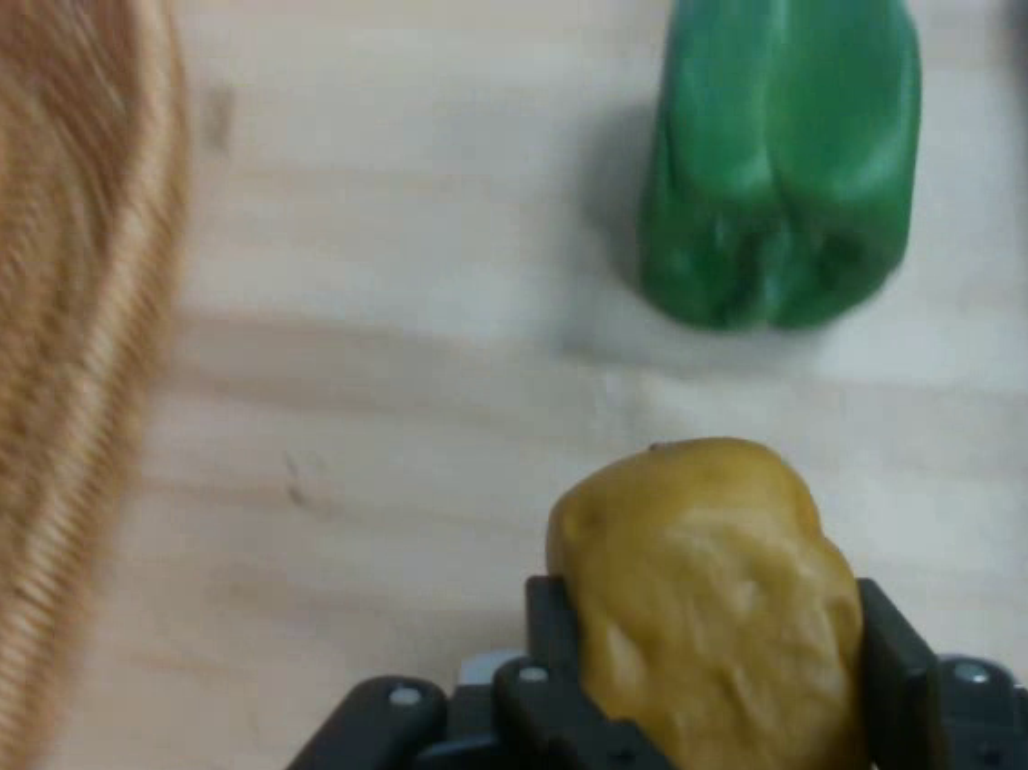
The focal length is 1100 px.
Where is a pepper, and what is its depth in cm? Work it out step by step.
Pixel: (778, 157)
Opposite edges: (651, 165), (914, 165)
Apparent size = 914 - 651 = 263 px
Real size ~ 5.7 cm
Depth = focal length * real size / apparent size = 1100 * 5.7 / 263 = 23.8 cm
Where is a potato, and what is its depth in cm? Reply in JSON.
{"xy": [712, 620], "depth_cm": 15.8}
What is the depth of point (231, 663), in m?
0.27
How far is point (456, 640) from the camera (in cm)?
27.2
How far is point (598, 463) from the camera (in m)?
0.28
